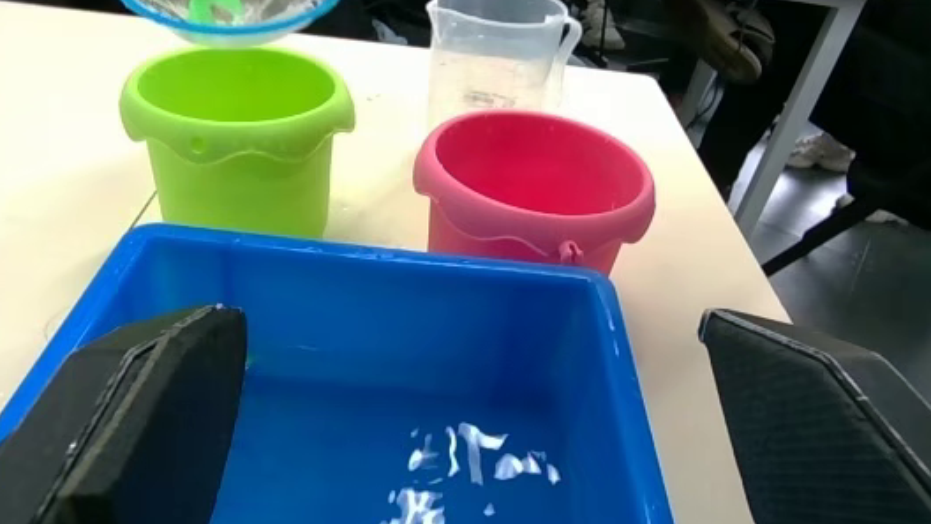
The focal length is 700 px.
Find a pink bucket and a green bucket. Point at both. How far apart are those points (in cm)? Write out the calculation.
Pink bucket: at (529, 186), depth ≈ 38.8 cm
Green bucket: at (242, 168), depth ≈ 31.0 cm
Gap across the image ≈ 13.6 cm
Depth gap = 38.8 - 31.0 = 7.8 cm
Distance = √(gap across the image² + depth gap²) = √(13.6² + 7.8²) = 15.7 cm
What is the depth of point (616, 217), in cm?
29.2
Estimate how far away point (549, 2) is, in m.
0.448
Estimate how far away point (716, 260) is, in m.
0.443
